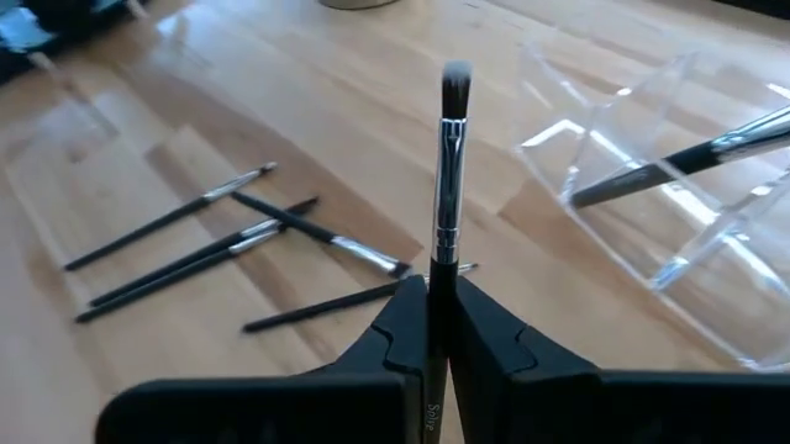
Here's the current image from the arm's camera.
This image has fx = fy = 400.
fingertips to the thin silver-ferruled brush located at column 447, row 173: 3.9 cm
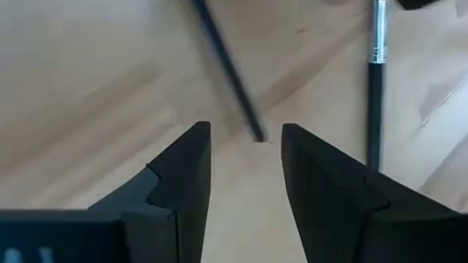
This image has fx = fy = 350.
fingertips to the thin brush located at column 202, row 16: 5.8 cm
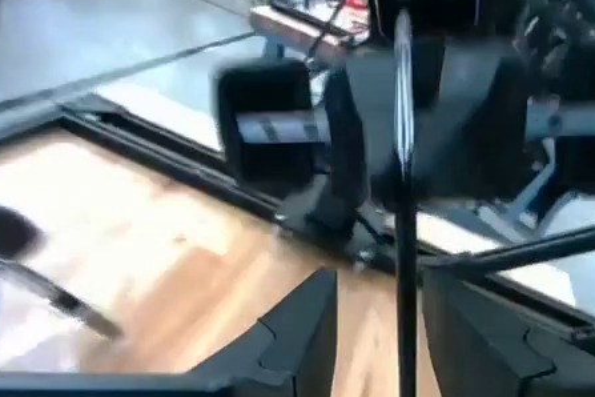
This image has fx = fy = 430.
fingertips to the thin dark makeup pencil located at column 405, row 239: 1.4 cm
